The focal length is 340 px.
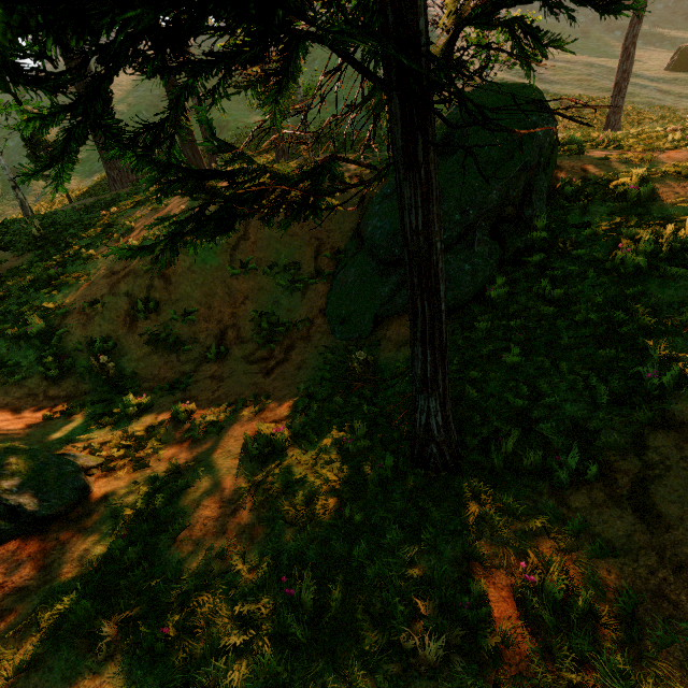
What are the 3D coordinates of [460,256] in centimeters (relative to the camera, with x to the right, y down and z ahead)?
(243, -183, 717)

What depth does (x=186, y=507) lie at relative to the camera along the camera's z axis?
4699 mm

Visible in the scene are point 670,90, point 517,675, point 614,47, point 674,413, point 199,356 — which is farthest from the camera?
point 614,47

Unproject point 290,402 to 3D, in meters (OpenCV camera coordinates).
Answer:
(-1.07, 1.18, 6.91)

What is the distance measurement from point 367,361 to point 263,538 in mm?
4071

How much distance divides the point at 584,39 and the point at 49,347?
84390 mm

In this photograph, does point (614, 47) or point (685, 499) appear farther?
point (614, 47)

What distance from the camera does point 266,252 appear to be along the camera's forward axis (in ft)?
31.9

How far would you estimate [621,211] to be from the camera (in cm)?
677

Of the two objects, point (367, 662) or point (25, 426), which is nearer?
point (367, 662)

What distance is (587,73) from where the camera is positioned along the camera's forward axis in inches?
1308

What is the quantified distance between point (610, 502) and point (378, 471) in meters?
2.68

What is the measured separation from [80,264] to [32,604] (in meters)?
10.5

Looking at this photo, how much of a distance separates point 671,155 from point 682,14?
274 ft

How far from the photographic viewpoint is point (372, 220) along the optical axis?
858 cm

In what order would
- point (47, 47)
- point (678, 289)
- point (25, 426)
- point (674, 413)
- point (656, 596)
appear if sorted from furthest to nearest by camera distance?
point (25, 426), point (678, 289), point (674, 413), point (656, 596), point (47, 47)

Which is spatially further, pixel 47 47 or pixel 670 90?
pixel 670 90

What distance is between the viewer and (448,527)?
4035 millimetres

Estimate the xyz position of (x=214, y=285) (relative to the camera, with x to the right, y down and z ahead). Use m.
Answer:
(-3.63, -1.64, 9.64)

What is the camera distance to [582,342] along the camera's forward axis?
18.2ft

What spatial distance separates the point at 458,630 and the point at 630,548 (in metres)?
1.94

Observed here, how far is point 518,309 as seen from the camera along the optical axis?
6.58m

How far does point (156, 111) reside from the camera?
1578 inches
